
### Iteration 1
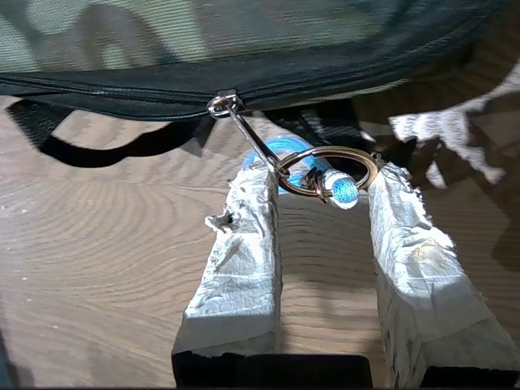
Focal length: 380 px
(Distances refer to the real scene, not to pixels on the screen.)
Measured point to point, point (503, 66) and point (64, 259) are 44.3cm apart.
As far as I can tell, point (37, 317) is 47.0cm from the camera.
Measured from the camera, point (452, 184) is 25.3cm away.

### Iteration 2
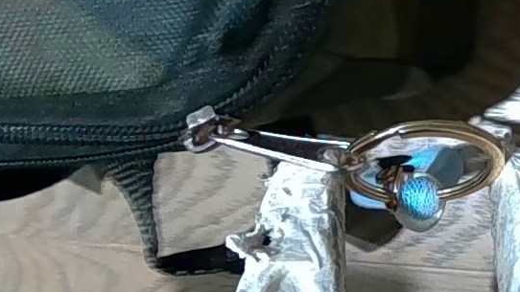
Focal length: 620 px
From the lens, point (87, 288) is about 37.0cm away.
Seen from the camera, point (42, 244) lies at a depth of 38.3cm.
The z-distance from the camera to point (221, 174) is 32.0cm.

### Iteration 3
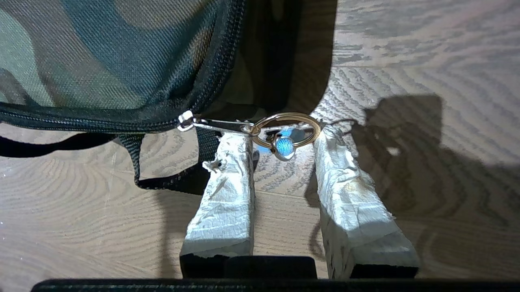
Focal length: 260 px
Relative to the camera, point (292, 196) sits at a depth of 27.6cm.
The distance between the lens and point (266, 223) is 28.8cm.
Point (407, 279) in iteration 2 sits 27.8cm from the camera.

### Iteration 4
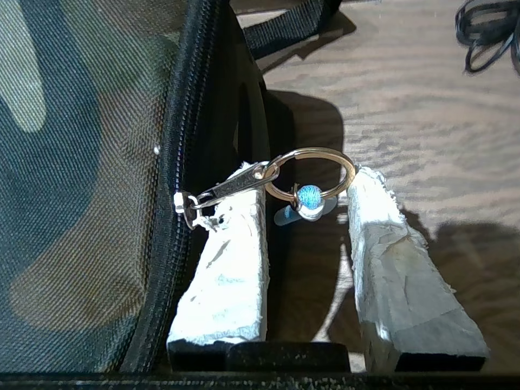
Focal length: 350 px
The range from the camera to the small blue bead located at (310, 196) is 12.5cm.
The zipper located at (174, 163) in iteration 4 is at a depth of 11.5cm.
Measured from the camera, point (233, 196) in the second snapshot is 31.9cm away.
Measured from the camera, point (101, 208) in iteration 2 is 36.0cm away.
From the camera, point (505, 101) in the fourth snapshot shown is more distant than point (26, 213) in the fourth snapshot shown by 9.7cm.
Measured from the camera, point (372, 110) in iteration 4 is 26.5cm away.
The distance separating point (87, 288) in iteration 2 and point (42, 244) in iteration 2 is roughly 3.8cm.
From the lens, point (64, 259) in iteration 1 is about 43.2cm away.
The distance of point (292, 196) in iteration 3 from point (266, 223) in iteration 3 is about 4.4cm.
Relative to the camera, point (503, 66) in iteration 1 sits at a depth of 22.8cm.
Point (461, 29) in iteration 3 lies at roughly 21.7cm from the camera.
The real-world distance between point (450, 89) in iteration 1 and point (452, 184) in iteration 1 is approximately 6.3cm.
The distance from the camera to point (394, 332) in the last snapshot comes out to 7.0cm.
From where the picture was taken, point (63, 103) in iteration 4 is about 13.7cm away.
